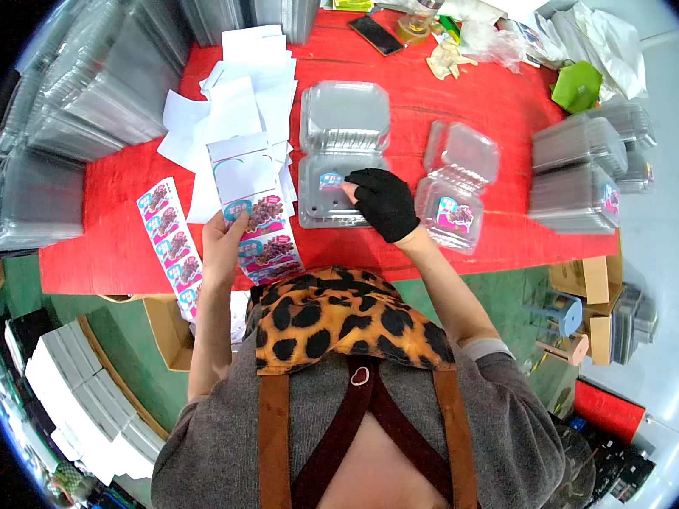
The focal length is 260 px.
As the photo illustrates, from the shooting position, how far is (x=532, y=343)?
1961 mm

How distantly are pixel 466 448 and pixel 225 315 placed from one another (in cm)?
34.9

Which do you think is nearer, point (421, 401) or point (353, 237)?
point (421, 401)

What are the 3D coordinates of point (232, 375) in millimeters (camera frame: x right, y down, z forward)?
(-106, 116, 217)

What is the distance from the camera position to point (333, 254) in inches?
22.05

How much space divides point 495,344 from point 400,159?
0.451 meters

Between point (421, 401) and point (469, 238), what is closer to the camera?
point (421, 401)

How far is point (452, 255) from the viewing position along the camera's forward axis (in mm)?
613

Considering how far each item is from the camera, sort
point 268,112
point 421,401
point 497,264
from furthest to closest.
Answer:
point 497,264 → point 268,112 → point 421,401

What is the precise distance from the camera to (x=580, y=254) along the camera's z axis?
2.251 feet

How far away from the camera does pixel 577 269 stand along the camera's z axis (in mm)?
1525

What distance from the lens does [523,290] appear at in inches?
72.81

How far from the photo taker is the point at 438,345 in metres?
0.242

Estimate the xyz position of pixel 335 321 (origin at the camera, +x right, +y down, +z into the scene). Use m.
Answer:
(-0.005, 0.067, 0.255)

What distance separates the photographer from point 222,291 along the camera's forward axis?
0.335m

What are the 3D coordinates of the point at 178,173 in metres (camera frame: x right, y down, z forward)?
(-0.383, -0.190, 0.508)

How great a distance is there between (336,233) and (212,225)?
287 millimetres

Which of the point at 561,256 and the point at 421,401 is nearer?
the point at 421,401

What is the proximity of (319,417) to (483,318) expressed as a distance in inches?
12.92

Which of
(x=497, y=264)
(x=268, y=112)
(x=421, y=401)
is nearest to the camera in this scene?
(x=421, y=401)

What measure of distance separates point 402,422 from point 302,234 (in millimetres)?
454

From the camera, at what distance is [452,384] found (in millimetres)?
199

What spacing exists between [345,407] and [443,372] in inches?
3.92
